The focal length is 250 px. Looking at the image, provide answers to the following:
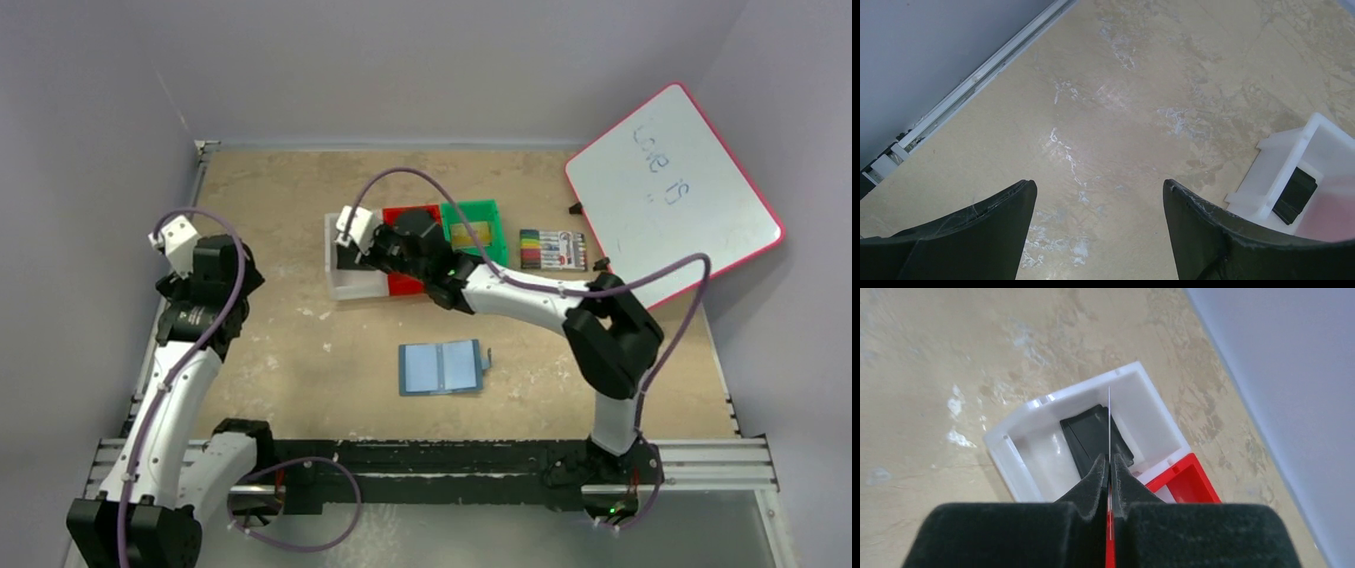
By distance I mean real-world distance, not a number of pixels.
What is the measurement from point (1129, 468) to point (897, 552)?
24.3cm

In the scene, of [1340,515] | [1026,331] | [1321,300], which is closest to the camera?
[1026,331]

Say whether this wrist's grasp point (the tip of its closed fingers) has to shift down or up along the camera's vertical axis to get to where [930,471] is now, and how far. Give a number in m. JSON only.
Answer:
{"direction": "down", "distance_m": 0.023}

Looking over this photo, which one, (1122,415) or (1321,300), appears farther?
(1321,300)

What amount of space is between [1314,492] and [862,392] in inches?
25.97

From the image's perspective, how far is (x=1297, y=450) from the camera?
45.8 cm

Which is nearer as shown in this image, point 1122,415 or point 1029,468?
point 1029,468

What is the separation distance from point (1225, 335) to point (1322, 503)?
0.357 metres

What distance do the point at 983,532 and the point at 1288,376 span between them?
52.2 cm

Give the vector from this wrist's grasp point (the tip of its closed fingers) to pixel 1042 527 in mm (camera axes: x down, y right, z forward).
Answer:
(-3, -7, -118)

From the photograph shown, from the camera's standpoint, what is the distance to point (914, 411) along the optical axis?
0.253 metres

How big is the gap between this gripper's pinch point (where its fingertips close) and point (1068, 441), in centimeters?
16.2

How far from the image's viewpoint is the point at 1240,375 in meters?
0.492

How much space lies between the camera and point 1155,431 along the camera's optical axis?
299 mm

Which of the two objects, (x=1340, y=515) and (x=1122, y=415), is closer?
(x=1122, y=415)

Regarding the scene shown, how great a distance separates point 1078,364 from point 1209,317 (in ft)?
1.052

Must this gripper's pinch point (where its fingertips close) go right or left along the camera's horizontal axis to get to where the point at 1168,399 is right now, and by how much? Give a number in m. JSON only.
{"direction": "right", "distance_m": 0.090}

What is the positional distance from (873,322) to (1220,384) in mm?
491

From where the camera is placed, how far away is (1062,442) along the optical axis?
0.305m

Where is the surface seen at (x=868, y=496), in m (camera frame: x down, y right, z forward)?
(0.056, -0.215, 0.221)

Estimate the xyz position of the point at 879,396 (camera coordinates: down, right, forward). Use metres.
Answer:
(-0.035, -0.228, 0.245)

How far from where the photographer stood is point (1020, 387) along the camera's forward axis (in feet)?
1.005

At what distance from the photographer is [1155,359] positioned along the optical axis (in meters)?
0.412

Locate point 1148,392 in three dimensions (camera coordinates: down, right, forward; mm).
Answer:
(-45, 40, 282)

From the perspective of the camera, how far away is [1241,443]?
0.439 metres

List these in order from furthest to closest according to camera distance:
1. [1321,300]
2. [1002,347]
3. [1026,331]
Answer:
[1321,300] → [1026,331] → [1002,347]

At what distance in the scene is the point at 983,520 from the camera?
3.2 cm
